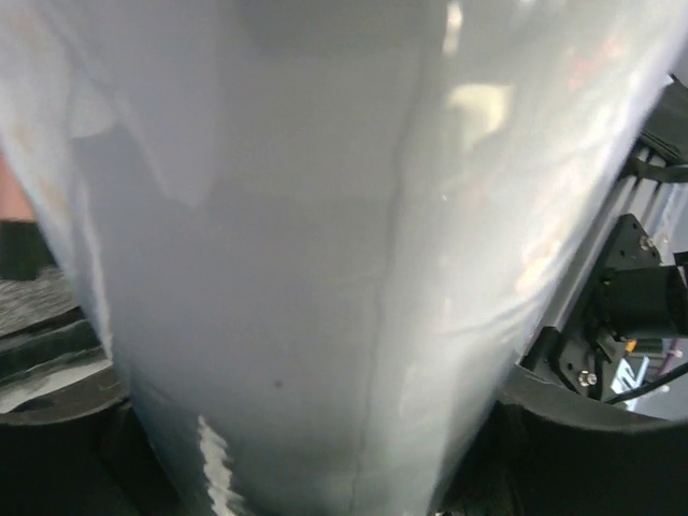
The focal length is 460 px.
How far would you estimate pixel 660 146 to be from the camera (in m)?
0.509

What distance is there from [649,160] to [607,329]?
21.2 cm

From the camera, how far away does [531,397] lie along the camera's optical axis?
82 mm

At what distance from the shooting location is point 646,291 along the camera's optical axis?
39.6cm

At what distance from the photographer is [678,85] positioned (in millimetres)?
545

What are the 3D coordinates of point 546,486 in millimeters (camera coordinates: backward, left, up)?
(-67, -29, -33)

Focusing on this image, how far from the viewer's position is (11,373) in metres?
0.196

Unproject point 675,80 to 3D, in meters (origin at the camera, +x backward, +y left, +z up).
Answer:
(-0.554, -0.391, 0.210)

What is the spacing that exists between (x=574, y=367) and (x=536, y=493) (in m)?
0.376

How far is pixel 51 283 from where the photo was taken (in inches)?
8.93

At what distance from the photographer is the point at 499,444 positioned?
0.080m

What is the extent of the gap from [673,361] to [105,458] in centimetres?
55.6

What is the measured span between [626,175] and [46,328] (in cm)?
53.5

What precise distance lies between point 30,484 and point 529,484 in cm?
7.0

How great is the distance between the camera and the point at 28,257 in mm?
192

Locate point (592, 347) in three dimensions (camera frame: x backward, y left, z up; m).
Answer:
(-0.418, -0.223, -0.081)

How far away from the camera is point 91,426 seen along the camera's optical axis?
70 millimetres

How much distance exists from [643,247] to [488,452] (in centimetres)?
48.4
